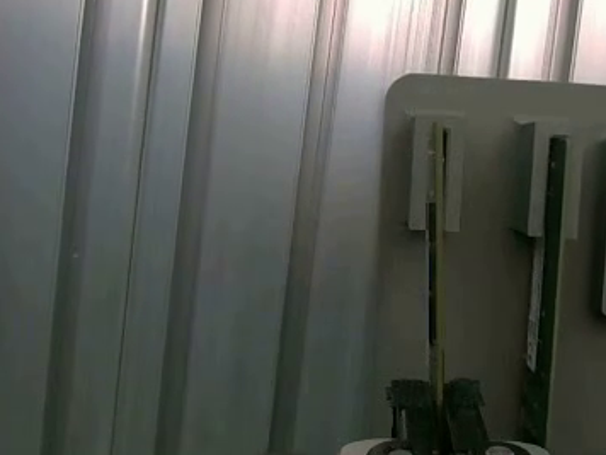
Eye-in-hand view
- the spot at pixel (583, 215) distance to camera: 20.8 centimeters
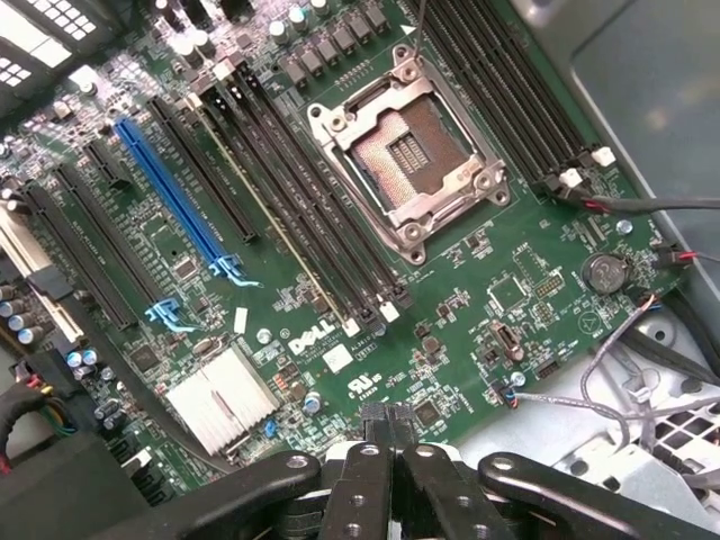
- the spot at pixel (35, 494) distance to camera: 17.4 centimeters
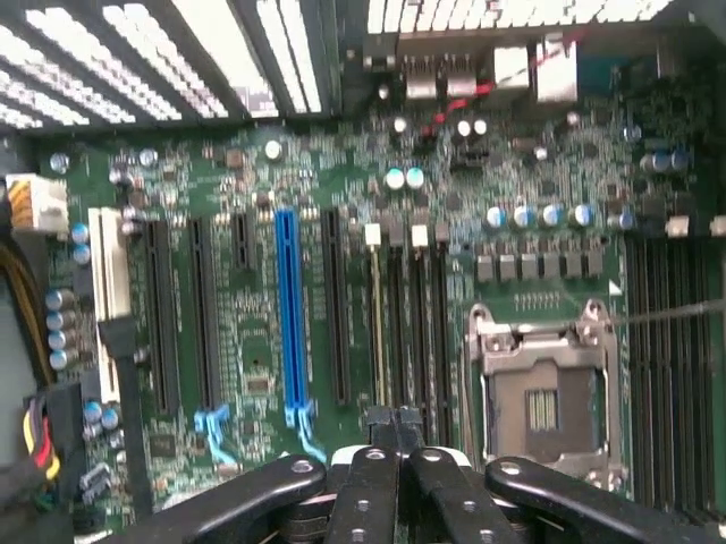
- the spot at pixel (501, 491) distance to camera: 9.5 centimeters
